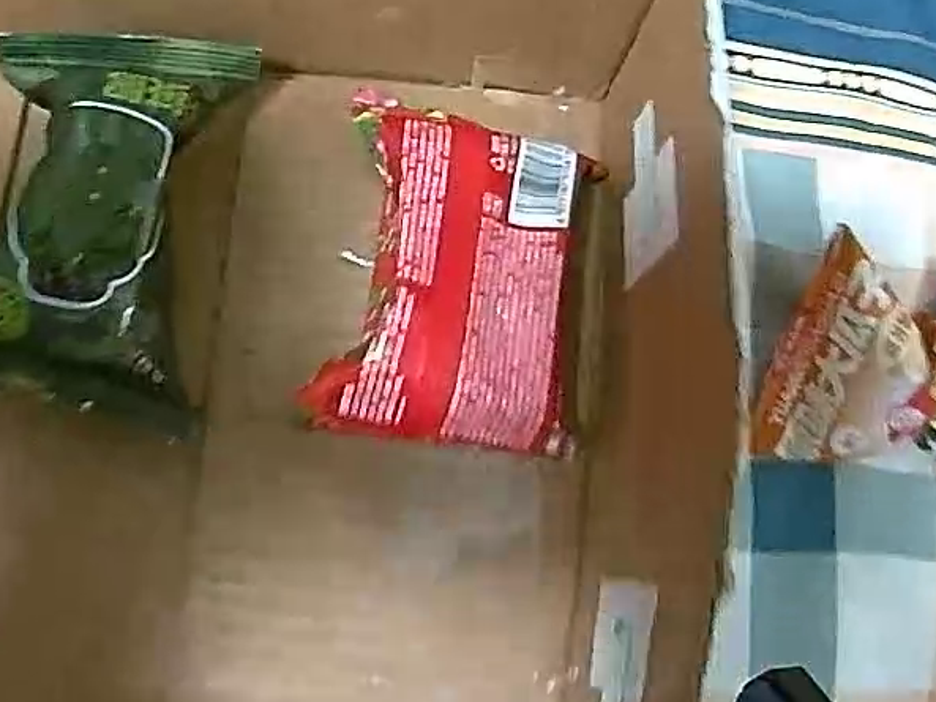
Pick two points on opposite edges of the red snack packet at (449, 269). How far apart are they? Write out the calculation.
Actual span: about 9.6 cm
Opposite edges: (430, 442), (467, 119)
Span in the image = sqrt((467 - 430)^2 + (442 - 119)^2) = 325 px
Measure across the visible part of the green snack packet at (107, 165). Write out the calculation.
Actual span: about 11.3 cm
Opposite edges: (62, 403), (132, 35)
Span in the image = sqrt((132 - 62)^2 + (403 - 35)^2) = 375 px
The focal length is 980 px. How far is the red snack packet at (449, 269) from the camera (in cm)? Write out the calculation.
Distance from the camera = focal length * actual span / span in the image = 980 * 9.6 / 325 = 28.9 cm
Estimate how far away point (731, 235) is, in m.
0.195
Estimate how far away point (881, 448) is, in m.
0.281
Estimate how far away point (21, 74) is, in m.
0.276
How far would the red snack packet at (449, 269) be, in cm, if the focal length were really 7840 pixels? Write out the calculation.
Distance from the camera = focal length * actual span / span in the image = 7840 * 9.6 / 325 = 231.6 cm
